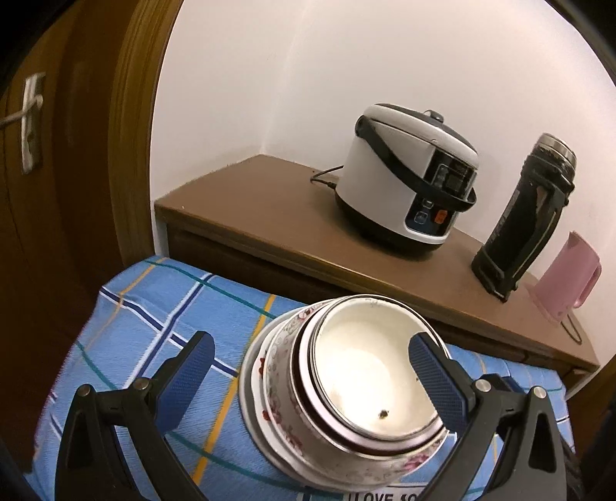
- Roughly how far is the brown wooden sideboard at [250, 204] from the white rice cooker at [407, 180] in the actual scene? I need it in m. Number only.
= 0.222
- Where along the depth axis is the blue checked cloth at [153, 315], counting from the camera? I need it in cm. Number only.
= 19.1
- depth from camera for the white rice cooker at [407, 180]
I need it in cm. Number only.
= 26.1
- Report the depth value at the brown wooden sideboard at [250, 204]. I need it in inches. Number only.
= 13.2
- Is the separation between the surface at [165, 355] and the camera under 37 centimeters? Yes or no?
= Yes.
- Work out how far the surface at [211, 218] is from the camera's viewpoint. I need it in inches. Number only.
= 11.0
